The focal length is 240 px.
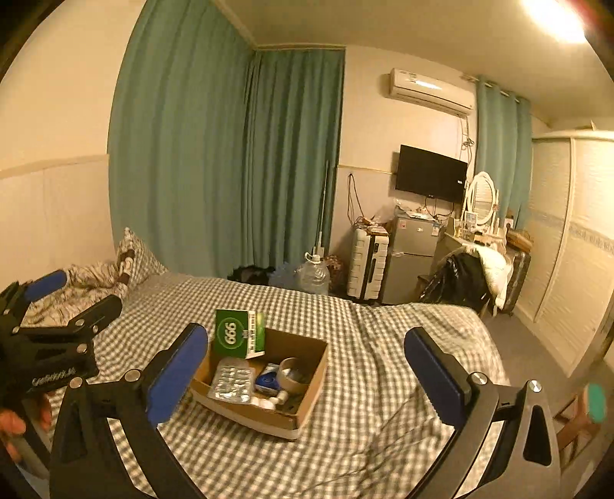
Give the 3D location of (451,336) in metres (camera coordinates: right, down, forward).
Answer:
(0.394, 0.216, 0.532)

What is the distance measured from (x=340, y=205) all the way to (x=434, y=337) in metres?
1.833

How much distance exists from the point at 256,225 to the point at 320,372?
218.6 cm

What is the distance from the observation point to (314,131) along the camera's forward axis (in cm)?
208.5

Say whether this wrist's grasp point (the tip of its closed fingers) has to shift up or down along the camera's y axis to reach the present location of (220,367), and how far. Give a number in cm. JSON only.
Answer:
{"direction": "down", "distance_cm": 16.6}

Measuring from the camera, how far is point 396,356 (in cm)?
53.1

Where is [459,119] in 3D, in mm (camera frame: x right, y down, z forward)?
(1588, -1424, 1765)

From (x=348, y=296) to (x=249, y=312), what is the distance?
1741 millimetres

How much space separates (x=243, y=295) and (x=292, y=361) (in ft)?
1.135

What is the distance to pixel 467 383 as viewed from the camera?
63mm

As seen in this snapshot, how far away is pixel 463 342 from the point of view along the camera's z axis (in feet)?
1.580

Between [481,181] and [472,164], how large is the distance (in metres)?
0.211

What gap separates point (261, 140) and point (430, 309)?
2.157m

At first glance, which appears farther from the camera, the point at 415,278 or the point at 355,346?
the point at 415,278

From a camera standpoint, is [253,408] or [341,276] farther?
[341,276]

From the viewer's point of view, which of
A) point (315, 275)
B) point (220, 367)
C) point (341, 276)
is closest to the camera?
point (220, 367)

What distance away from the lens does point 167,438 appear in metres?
0.293

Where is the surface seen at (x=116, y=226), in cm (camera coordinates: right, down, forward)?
(-85.0, -13.7, 80.3)

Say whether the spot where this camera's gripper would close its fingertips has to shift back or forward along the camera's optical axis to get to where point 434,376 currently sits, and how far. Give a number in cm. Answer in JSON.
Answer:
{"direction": "back", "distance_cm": 5.1}

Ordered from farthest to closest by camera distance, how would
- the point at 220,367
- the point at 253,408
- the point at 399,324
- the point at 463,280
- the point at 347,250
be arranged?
the point at 347,250 → the point at 463,280 → the point at 399,324 → the point at 220,367 → the point at 253,408

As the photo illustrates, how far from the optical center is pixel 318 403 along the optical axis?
0.416 metres

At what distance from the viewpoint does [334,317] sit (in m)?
0.698

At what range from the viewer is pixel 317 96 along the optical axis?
6.417ft

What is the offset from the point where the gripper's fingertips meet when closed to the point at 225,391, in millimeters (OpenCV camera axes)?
(-129, 176, 186)

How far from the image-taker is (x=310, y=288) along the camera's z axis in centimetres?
178.4

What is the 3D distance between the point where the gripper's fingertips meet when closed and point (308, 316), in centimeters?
57.8

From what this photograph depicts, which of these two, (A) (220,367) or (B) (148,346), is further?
(B) (148,346)
